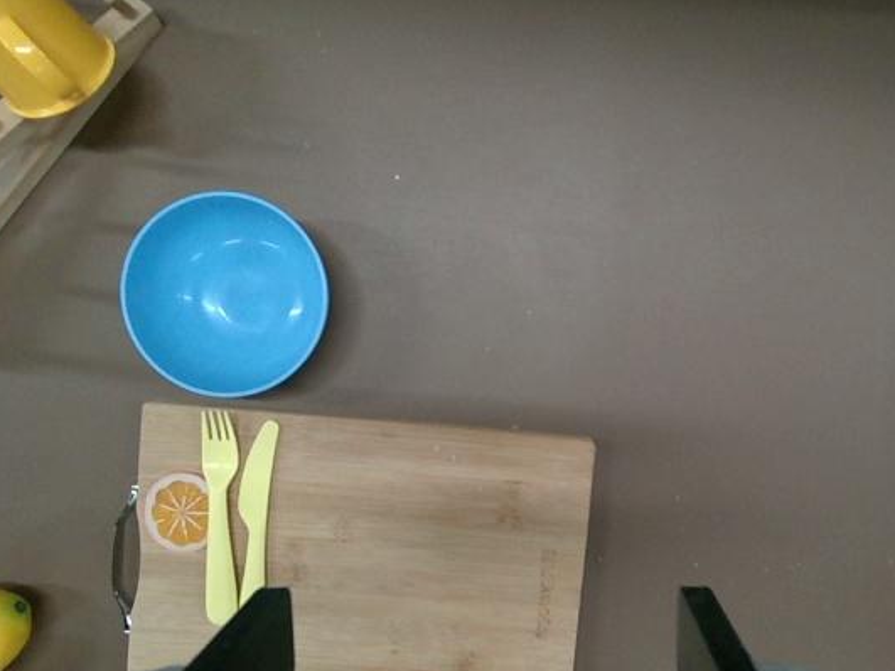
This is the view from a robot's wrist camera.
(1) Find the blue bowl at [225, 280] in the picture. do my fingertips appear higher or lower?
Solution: lower
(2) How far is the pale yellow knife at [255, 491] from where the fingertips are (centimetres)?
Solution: 36.1 cm
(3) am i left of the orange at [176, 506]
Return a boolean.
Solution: false
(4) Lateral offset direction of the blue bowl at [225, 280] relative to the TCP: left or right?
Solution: left
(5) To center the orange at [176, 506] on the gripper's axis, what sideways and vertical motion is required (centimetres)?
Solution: left by 24.4 cm, down by 7.4 cm
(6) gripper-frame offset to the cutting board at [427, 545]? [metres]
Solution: left by 0.064 m, down by 0.106 m, forward by 0.308 m
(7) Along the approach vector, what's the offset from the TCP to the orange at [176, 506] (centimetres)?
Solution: 29.8 cm
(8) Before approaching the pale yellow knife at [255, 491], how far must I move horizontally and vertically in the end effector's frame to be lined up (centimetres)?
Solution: left by 18.8 cm, down by 6.4 cm
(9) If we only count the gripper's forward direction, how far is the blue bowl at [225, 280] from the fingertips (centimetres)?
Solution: 30.9 cm
